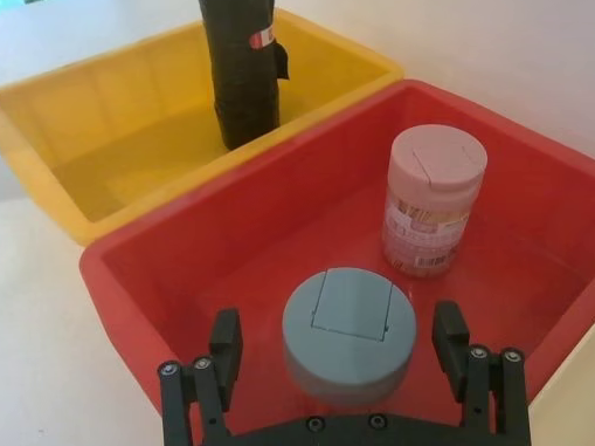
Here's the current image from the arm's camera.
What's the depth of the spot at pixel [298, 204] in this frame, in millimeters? around 291 mm
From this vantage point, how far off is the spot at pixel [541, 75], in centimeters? around 30.8 cm
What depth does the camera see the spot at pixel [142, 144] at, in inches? around 14.7 in
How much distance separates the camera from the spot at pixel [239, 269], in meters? around 0.285 m
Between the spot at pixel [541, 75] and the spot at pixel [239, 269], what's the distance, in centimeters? around 24.4 cm
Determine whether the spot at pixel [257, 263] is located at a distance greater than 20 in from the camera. no
